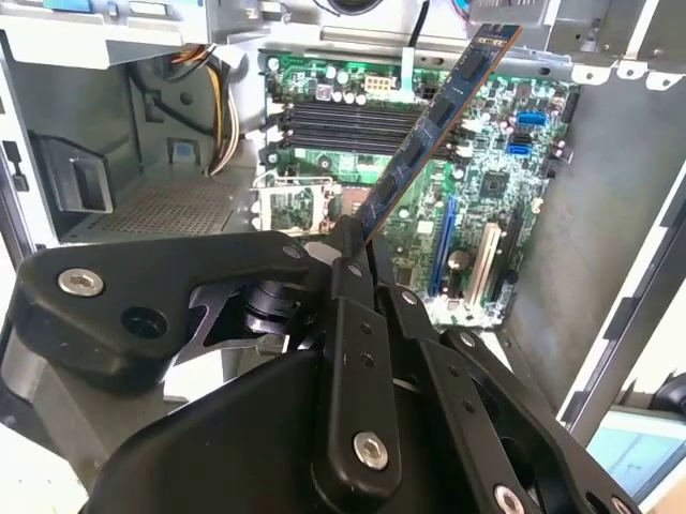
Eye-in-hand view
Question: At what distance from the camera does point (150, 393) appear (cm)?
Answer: 6.9 centimeters

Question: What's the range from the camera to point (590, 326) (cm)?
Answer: 30.2 centimeters

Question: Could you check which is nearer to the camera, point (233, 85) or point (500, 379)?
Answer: point (500, 379)

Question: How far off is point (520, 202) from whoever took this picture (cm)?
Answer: 36.9 centimeters

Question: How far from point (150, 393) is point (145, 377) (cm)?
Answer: 0.5 centimeters

